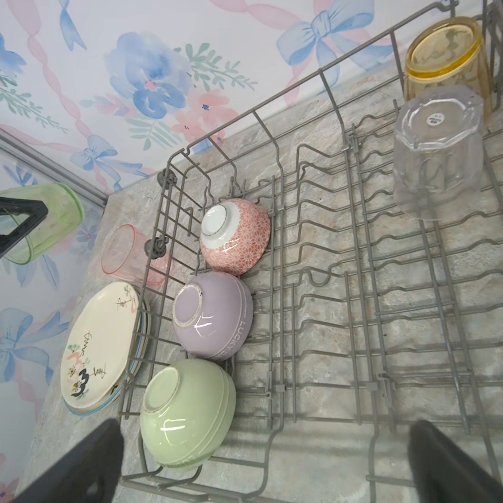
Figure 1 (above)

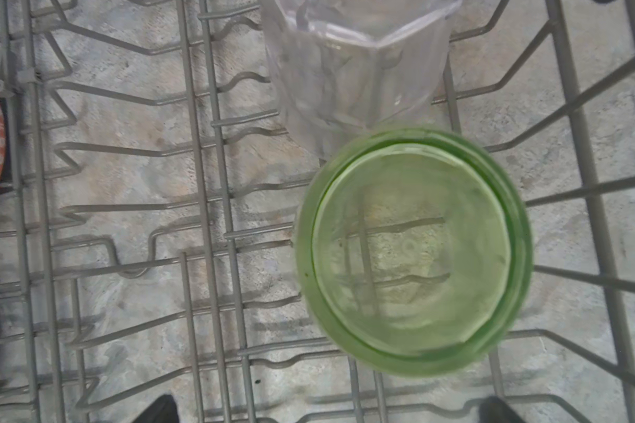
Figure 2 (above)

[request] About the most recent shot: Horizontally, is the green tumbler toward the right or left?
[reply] right
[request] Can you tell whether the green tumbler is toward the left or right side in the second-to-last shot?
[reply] left
